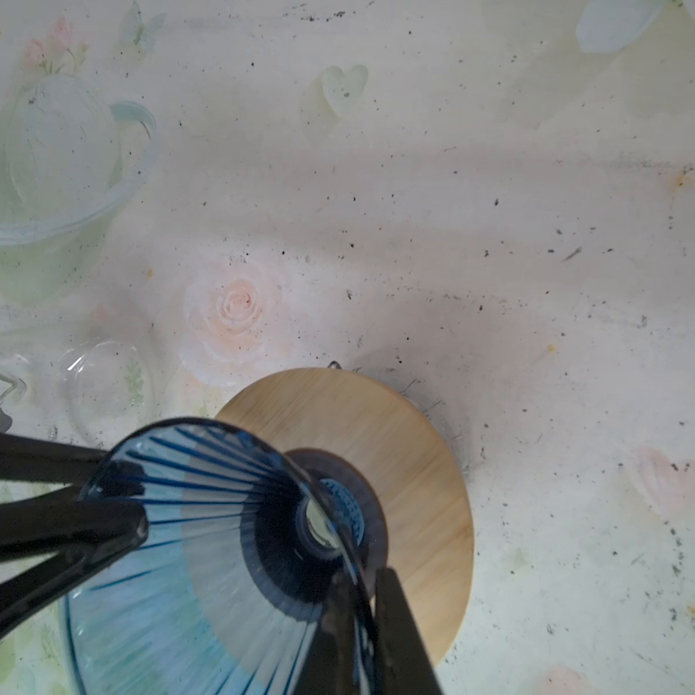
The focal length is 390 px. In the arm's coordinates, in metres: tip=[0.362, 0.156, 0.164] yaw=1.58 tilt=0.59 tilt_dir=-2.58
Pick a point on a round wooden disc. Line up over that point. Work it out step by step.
Round wooden disc: at (330, 411)
Spot straight below the gripper: (403, 523)
Error right in the picture ≈ -0.027 m
Error up in the picture ≈ 0.036 m
Picture right, in the arm's axes = (cos(yaw), sin(yaw)) = (cos(1.58), sin(1.58)) = (-0.009, 1.000)
Picture up, in the arm's axes = (-sin(yaw), cos(yaw)) = (-1.000, -0.009)
Move = error right × picture right + error up × picture up = -0.027 × (-0.009, 1.000) + 0.036 × (-1.000, -0.009) = (-0.036, -0.027) m
Target = tip + move = (0.362, 0.156) + (-0.036, -0.027) = (0.326, 0.129) m
Distance to move = √((-0.036)² + (-0.027)²) = 0.045 m
Already lined up (within 0.02 m)? 0.045 ≥ 0.02, so no
